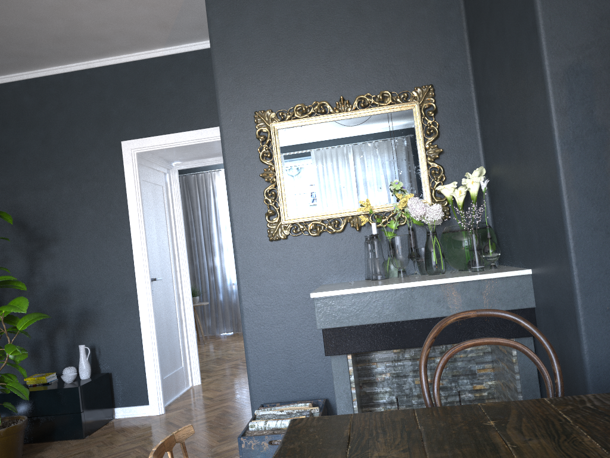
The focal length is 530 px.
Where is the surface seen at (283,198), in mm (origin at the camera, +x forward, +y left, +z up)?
(3081, 123, 225)

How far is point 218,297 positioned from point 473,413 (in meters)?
7.97

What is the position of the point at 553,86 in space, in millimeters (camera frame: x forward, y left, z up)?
(1881, -886, 538)

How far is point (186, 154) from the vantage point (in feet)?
16.3

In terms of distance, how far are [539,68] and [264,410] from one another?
2.10 meters

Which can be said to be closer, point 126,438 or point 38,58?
point 126,438

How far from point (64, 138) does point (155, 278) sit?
142cm

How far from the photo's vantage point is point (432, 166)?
297cm

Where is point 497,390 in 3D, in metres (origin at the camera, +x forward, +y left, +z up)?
(2.85, -1.04, -0.83)

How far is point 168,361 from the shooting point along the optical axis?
4.77 meters

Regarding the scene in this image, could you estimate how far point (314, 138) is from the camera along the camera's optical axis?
3.07 m

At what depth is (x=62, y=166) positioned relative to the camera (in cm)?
451

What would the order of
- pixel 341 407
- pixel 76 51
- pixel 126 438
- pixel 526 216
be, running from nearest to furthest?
pixel 526 216, pixel 341 407, pixel 126 438, pixel 76 51

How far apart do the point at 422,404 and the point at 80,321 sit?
9.74ft

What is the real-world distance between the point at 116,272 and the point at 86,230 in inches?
17.6

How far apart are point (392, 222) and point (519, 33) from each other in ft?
3.90

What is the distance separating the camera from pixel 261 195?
313 centimetres

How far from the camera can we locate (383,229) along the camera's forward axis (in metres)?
3.03

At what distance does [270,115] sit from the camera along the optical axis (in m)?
3.10

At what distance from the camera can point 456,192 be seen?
280 cm

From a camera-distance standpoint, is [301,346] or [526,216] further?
[301,346]

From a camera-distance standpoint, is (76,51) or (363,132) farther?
(76,51)

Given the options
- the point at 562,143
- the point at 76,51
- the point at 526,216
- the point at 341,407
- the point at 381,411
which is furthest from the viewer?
the point at 76,51
